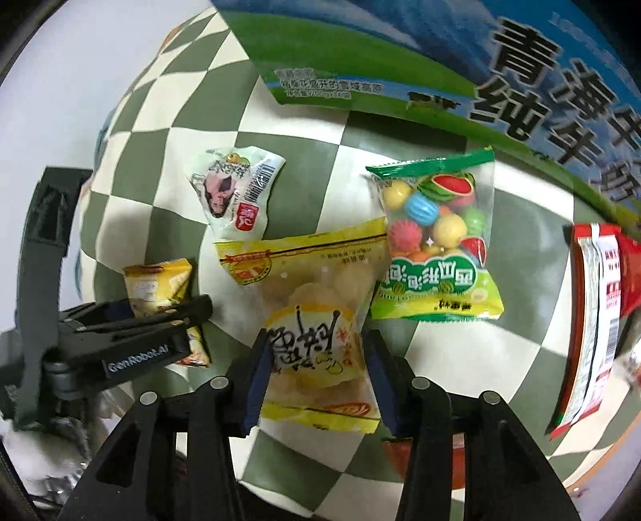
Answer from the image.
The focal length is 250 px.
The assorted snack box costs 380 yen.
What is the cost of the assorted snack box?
380 yen
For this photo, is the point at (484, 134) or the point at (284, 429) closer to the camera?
the point at (484, 134)
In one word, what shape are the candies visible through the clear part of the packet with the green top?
Round
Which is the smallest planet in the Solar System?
Mercury
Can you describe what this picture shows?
Several colourful snack packets lie on a round, checkered surface, with black robotic grippers reaching in from the bottom and left.
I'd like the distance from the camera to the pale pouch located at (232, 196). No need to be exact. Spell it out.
six inches
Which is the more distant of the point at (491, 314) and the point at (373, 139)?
the point at (373, 139)
